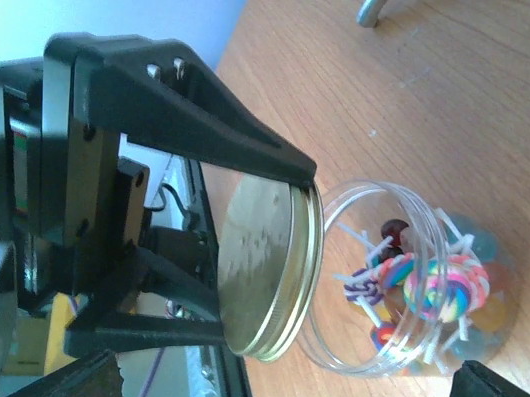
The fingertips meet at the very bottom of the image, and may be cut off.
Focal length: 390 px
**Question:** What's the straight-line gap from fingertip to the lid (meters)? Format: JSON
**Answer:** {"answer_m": 0.059}

